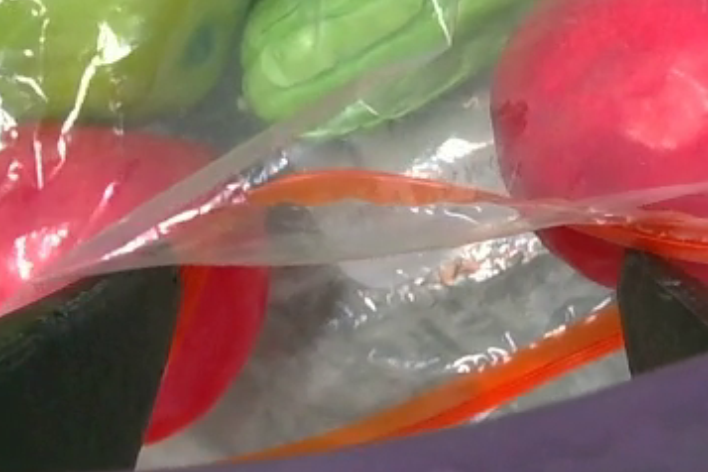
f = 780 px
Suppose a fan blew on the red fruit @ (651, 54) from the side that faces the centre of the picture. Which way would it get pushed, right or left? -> Right
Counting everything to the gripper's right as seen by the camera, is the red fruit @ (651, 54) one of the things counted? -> Yes
